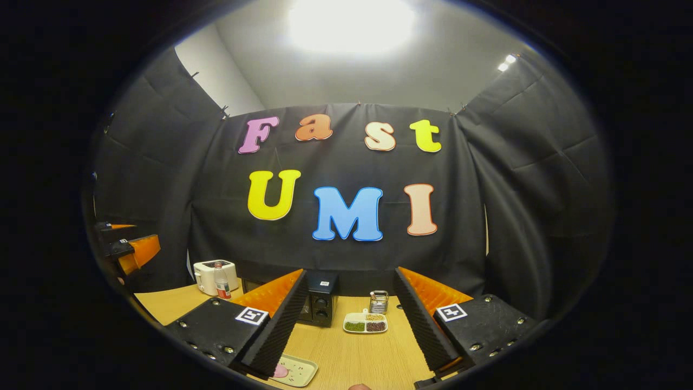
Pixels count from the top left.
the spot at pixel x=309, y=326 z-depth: 0.426 m.
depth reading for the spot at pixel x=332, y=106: 1.086 m.
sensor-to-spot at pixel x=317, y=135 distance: 0.981 m.
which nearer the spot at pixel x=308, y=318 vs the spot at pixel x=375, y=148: The spot at pixel x=308, y=318.
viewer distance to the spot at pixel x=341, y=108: 1.075 m.
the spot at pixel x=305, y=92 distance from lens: 1.973 m.
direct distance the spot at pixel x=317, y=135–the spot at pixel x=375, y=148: 0.359 m.
